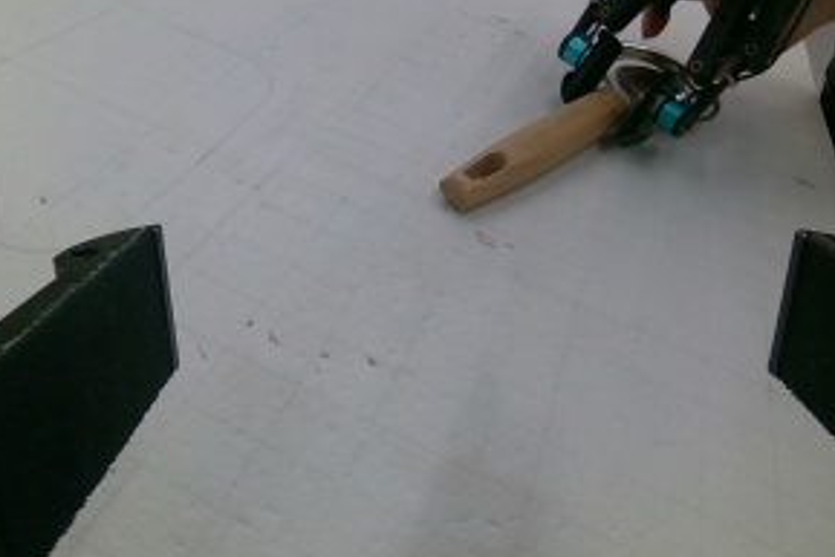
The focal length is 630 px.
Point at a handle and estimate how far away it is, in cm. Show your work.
Location: (570, 128)
Edge pixels: (524, 126), (547, 169)
Size in pixels = sqrt((547 - 524)^2 + (169 - 126)^2) = 49 px
Actual size: about 2.1 cm
Distance = focal length * actual size / size in pixels = 630 * 2.1 / 49 = 27.0 cm
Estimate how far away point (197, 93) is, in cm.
27.3
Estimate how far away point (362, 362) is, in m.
0.193
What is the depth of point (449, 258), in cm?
23.3
